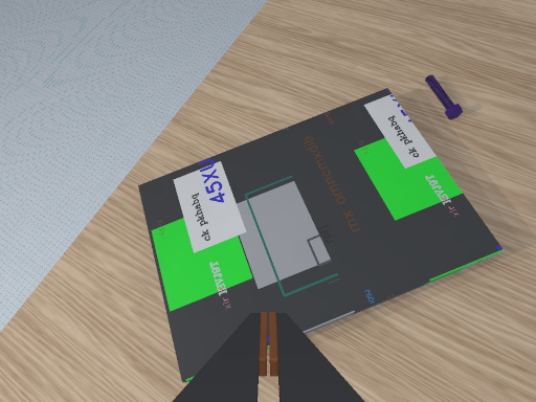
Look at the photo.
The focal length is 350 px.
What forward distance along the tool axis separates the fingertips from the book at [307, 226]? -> approximately 140 millimeters
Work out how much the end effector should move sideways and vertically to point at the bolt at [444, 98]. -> right: 158 millimeters; up: 114 millimeters
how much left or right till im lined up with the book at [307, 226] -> right: 30 millimeters
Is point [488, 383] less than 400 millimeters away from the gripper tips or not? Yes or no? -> yes
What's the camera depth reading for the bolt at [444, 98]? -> approximately 310 millimeters
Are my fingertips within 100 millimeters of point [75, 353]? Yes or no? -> no
